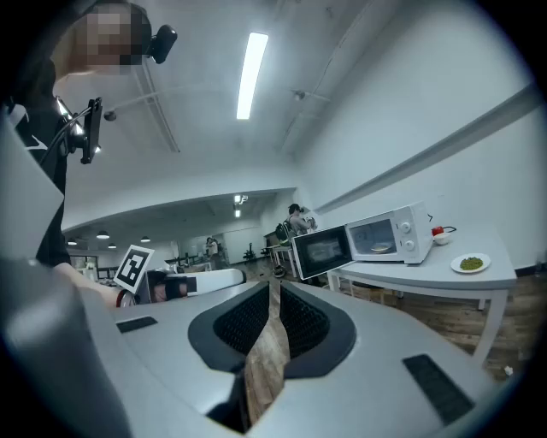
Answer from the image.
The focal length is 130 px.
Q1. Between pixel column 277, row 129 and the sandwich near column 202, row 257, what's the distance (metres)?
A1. not in frame

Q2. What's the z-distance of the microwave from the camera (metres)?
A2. approx. 0.69 m

